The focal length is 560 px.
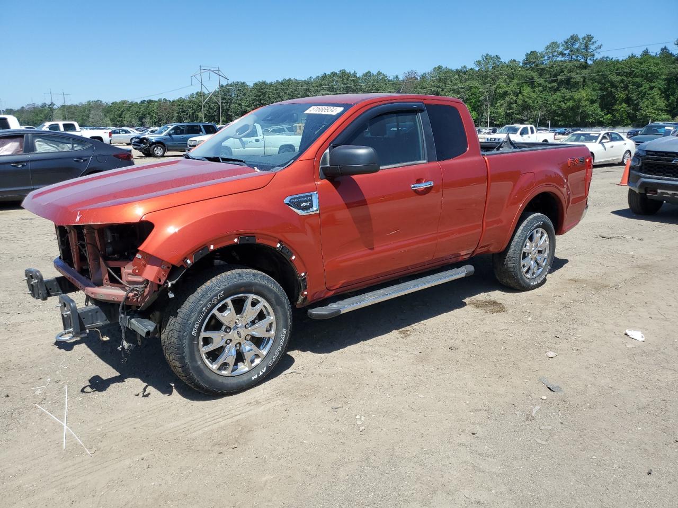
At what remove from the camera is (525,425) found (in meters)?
3.47

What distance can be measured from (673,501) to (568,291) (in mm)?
3444

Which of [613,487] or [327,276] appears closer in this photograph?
[613,487]

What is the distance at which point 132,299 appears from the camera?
333cm

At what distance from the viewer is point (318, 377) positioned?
161 inches

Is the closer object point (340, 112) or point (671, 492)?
point (671, 492)

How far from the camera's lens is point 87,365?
421 centimetres

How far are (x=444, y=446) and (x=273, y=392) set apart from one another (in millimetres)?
1243

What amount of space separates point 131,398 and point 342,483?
1675mm

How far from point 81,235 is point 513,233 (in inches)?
158

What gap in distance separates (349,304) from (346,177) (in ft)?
3.10

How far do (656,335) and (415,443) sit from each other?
285 cm

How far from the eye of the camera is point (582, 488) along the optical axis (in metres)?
2.90

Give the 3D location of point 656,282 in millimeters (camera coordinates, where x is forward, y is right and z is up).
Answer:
(6324, 3599, -327)

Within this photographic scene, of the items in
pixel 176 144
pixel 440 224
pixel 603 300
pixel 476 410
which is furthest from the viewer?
pixel 176 144

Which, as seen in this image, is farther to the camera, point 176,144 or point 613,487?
point 176,144

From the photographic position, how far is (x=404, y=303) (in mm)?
5660

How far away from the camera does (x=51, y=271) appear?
6594 mm

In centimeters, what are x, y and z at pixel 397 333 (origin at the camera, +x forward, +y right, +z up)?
(490, 51, -70)

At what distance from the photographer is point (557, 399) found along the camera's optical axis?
379 cm

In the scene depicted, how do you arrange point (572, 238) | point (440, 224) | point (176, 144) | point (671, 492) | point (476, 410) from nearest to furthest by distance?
1. point (671, 492)
2. point (476, 410)
3. point (440, 224)
4. point (572, 238)
5. point (176, 144)

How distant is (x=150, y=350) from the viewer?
4.50 metres

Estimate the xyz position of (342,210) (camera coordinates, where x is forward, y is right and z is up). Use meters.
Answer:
(4.08, 0.03, 0.32)
